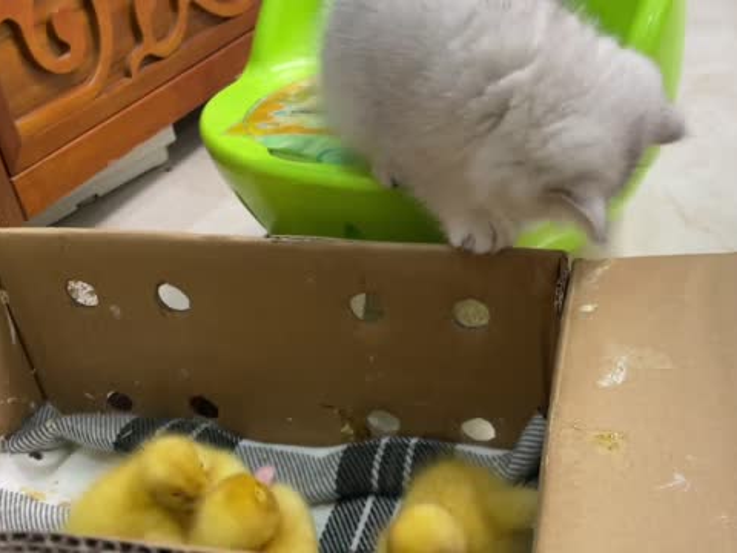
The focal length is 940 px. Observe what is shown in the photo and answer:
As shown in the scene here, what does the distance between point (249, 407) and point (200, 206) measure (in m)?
0.66

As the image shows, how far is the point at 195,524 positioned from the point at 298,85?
65 centimetres

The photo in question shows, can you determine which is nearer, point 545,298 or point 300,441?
point 545,298

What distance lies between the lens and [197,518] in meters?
0.78

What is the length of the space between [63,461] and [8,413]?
0.25ft

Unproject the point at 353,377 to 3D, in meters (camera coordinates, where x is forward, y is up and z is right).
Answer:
(0.91, -0.10, -0.01)

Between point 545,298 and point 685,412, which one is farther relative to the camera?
point 545,298

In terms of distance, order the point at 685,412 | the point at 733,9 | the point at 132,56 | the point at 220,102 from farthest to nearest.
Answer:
the point at 733,9, the point at 132,56, the point at 220,102, the point at 685,412

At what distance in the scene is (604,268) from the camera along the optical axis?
0.74 meters

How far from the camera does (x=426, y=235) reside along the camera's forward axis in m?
0.98

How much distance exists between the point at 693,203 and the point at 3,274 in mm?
991

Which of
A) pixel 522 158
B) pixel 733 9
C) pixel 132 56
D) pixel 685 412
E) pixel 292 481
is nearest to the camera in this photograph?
pixel 685 412

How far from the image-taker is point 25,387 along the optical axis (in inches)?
39.0

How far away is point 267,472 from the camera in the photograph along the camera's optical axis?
0.93 m

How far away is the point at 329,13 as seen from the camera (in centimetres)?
95

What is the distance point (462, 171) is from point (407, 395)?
0.23 m

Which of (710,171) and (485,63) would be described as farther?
(710,171)

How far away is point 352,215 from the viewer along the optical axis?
3.22ft

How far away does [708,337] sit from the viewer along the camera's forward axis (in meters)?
0.65

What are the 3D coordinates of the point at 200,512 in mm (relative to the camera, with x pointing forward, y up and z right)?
(771, -191, -136)

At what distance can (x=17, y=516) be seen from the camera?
910 mm

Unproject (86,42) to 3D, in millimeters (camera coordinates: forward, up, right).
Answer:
(1412, 345, -414)

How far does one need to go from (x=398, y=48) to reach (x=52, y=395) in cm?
52
